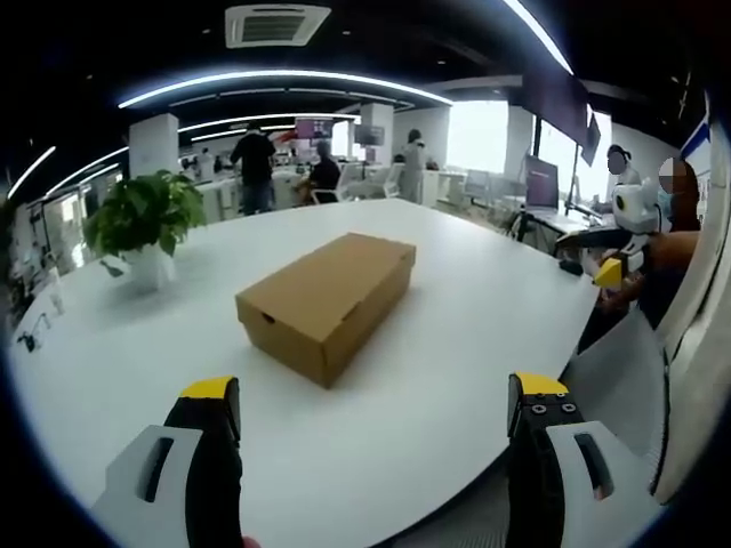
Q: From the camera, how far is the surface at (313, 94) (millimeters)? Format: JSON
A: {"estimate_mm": 4366}
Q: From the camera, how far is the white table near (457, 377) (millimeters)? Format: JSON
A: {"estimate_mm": 295}
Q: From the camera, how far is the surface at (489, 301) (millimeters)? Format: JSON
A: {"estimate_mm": 458}
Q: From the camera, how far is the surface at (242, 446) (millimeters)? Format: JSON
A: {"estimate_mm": 184}
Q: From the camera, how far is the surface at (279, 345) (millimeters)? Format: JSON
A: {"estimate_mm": 283}
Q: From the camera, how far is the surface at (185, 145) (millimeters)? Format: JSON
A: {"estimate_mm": 4028}
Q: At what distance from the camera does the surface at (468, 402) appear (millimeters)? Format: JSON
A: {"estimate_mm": 257}
